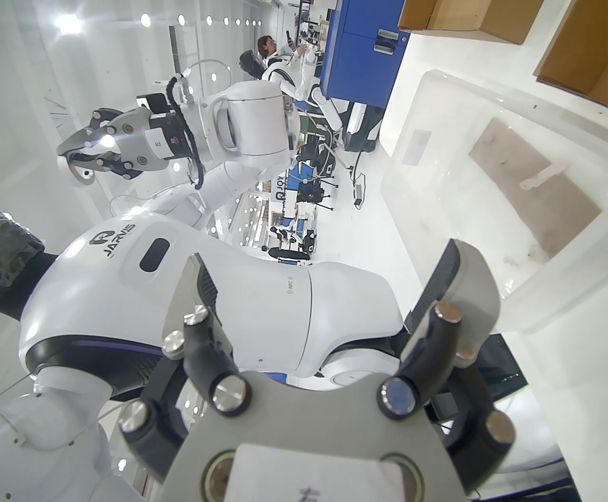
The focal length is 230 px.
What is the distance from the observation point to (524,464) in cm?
22.5

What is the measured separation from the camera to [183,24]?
3.87 metres

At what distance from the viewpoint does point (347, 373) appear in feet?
1.35

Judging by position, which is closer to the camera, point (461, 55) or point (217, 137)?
point (217, 137)

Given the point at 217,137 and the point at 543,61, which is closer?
the point at 543,61

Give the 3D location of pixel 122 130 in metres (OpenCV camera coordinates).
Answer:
(-0.229, -0.132, 0.257)

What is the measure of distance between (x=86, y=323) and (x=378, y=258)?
192.7 cm

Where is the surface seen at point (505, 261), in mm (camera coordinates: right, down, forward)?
(235, 26, 272)

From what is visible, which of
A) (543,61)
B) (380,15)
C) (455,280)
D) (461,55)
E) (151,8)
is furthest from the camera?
(151,8)

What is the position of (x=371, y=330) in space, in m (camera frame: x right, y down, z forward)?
(0.113, 0.167, 0.423)

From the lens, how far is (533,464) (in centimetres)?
21.8

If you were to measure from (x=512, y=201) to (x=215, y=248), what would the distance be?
0.45 meters

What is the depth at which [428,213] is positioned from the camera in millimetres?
420

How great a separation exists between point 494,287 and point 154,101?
389 mm

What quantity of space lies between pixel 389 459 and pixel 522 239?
0.31m

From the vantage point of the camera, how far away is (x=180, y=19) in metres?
3.78

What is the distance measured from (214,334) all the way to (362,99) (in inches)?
58.72

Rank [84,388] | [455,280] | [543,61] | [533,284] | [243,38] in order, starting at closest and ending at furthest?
1. [455,280]
2. [543,61]
3. [533,284]
4. [84,388]
5. [243,38]

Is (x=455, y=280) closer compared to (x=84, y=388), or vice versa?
(x=455, y=280)

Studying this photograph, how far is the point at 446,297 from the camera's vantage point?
0.08 m

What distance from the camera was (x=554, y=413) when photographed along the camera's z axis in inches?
7.71

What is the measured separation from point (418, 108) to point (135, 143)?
398 millimetres

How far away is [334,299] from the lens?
0.43m
